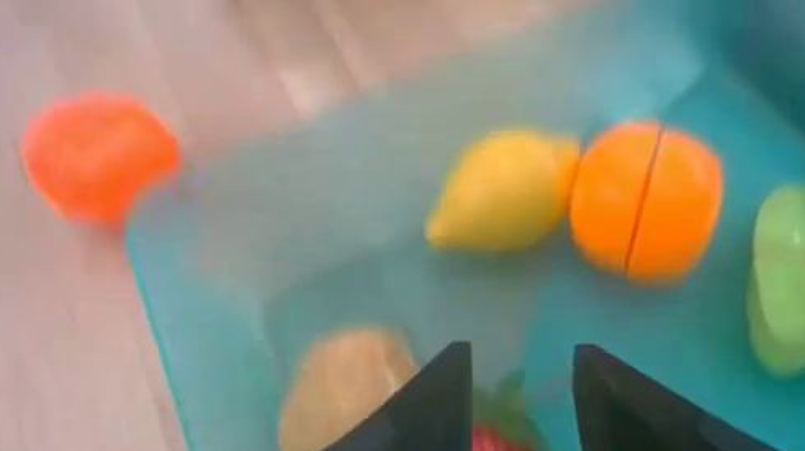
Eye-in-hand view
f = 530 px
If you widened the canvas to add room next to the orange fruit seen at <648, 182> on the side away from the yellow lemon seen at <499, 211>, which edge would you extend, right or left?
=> right
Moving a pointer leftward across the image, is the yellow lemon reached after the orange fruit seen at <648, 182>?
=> yes
